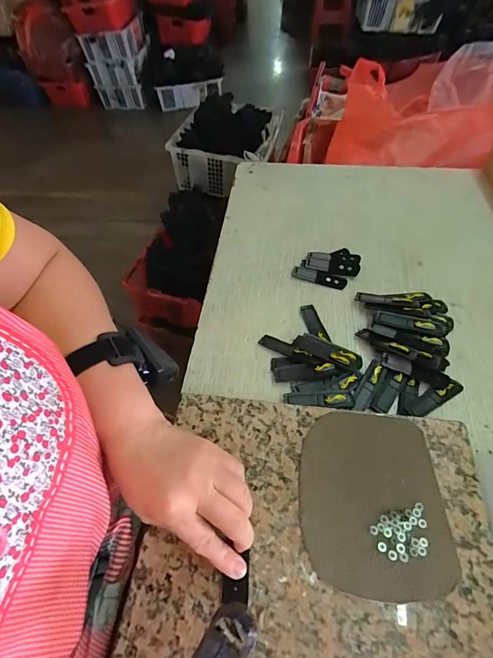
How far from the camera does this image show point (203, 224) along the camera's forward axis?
1091mm

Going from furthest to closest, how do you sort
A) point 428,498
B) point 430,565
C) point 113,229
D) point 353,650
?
point 113,229 > point 428,498 > point 430,565 > point 353,650

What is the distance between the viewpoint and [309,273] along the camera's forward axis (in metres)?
0.526

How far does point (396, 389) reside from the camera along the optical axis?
41.2 cm

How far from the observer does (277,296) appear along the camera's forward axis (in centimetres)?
51.2

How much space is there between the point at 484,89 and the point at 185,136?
0.887m

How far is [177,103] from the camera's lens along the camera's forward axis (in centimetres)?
242.1

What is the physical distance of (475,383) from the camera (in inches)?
16.56

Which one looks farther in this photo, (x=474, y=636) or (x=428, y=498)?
(x=428, y=498)

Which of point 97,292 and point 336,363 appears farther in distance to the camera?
point 336,363

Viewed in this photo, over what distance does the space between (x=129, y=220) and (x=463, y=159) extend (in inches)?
62.51

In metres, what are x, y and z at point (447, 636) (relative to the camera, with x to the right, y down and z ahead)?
(0.150, 0.229, 0.266)

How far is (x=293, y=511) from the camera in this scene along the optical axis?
0.320 m

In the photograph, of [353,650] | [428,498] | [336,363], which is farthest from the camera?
[336,363]

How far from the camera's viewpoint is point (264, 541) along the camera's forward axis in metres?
0.306

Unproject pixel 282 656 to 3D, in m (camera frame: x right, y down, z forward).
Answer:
(0.026, 0.240, 0.263)

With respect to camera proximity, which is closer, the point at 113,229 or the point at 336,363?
the point at 336,363

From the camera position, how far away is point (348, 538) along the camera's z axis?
30.4 centimetres

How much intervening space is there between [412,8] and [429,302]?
226.4 centimetres

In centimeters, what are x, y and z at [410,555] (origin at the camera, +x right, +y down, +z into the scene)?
(13.5, 18.6, 29.4)

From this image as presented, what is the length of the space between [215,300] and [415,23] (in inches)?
94.44

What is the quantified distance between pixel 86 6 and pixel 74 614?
2.919m

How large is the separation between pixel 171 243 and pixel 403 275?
2.745ft
